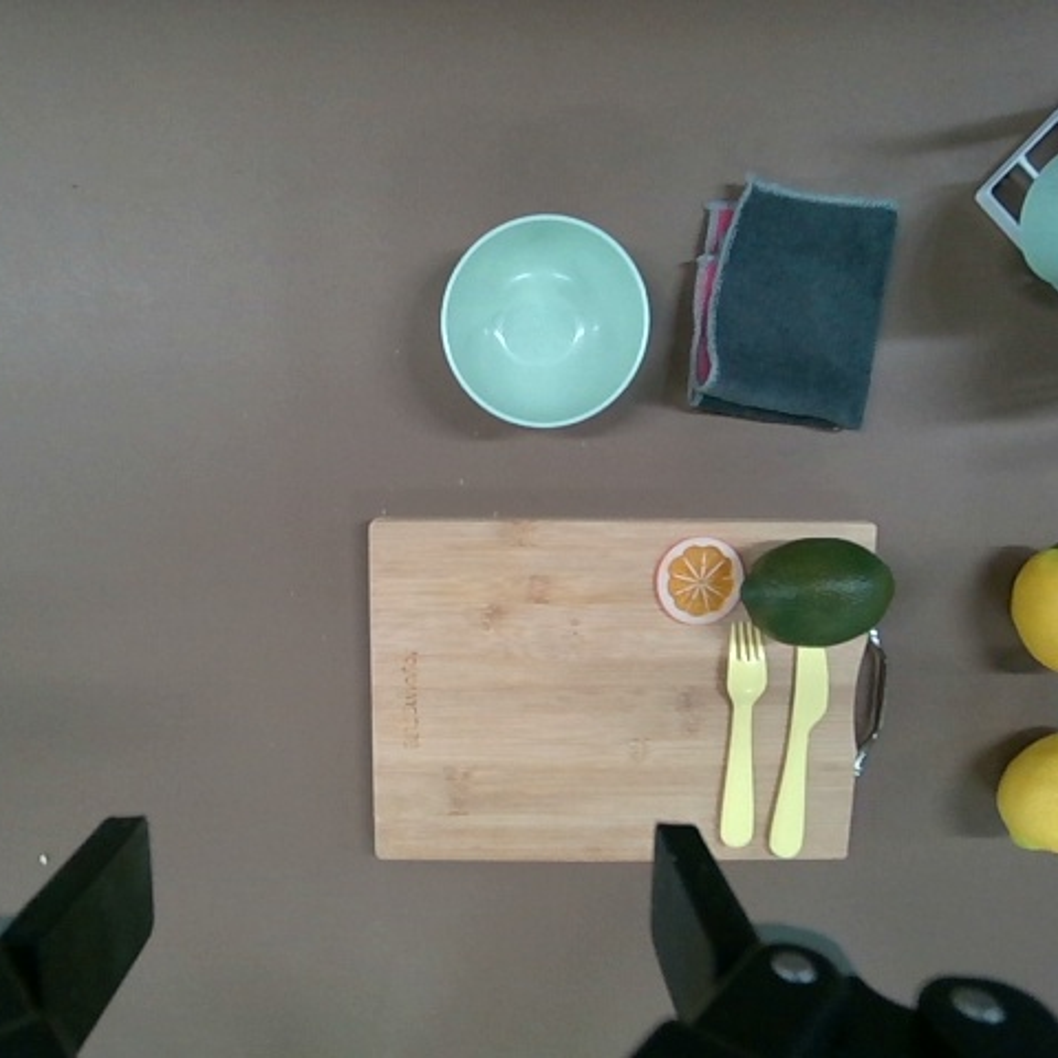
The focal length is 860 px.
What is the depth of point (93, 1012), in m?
0.13
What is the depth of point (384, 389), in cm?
55.5
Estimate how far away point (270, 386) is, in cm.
55.5
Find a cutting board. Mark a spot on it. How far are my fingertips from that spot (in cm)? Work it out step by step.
Where the fingertips would meet: pixel (409, 843), depth ≈ 16.4 cm
Cutting board: pixel (613, 684), depth ≈ 57.2 cm
Forward = object depth − fingertip depth = 57.2 − 16.4 = 40.8 cm
Right of the fingertips ≈ 11.0 cm
Down from the fingertips ≈ 4.2 cm
Distance = √(forward² + right² + down²) = √(40.8² + 11.0² + 4.2²) = 42.5 cm
